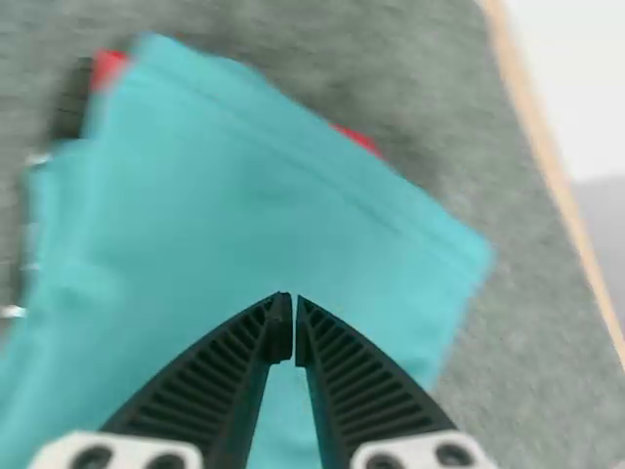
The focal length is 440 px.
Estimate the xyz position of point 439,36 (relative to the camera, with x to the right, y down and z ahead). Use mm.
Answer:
(69, -116, 259)

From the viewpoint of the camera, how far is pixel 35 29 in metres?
0.20

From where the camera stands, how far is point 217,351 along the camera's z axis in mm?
105

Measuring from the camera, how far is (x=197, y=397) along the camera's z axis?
0.09 meters

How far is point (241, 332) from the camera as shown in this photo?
0.370 ft

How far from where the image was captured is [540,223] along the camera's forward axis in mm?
281

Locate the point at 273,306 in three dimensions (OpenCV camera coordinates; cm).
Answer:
(-1.4, 2.0, 12.5)

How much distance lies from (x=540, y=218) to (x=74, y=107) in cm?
26.2

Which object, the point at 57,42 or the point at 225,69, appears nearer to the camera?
the point at 225,69

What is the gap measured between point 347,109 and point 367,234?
86mm

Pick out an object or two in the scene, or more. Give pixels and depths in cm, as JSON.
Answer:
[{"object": "teal shirt", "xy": [245, 225], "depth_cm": 18.4}, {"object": "red shirt", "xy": [106, 66], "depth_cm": 16.7}]

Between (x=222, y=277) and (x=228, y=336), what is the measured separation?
0.08 meters

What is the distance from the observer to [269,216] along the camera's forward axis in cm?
18.5

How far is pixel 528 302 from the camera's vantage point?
27.8 centimetres

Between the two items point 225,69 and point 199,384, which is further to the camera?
point 225,69

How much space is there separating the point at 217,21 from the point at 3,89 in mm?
102

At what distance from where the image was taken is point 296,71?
233mm

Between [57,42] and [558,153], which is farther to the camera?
[558,153]
